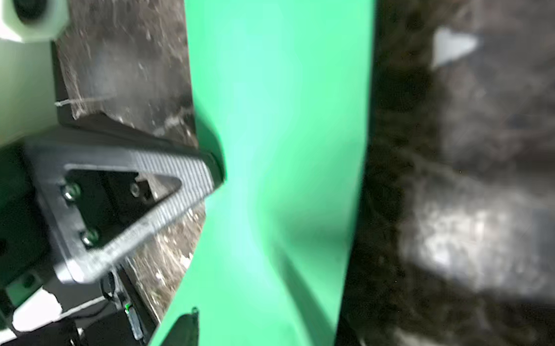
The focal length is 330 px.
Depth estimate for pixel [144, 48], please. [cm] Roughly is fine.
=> Approximately 18 centimetres.
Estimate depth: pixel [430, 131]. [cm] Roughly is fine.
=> Approximately 7 centimetres.
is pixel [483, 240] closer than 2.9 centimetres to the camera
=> No.
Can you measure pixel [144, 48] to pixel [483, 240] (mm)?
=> Approximately 184 millimetres.
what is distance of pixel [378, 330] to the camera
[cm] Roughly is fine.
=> Approximately 10 centimetres.
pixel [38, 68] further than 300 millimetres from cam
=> No.
